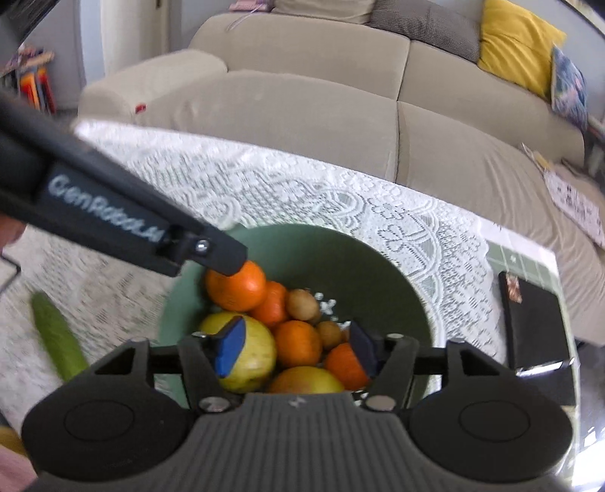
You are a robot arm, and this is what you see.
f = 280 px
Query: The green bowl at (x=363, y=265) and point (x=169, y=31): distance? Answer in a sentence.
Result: I get 3.166 m.
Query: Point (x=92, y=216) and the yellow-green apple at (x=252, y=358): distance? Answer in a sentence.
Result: I get 0.166 m.
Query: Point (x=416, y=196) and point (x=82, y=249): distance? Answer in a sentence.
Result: I get 0.530 m.
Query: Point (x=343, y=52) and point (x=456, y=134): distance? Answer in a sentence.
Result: I get 0.560 m.
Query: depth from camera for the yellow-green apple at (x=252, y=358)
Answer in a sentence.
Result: The depth is 0.192 m.
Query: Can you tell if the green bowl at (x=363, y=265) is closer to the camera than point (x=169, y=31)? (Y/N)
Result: Y
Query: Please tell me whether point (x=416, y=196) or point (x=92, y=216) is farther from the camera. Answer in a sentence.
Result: Point (x=416, y=196) is further.
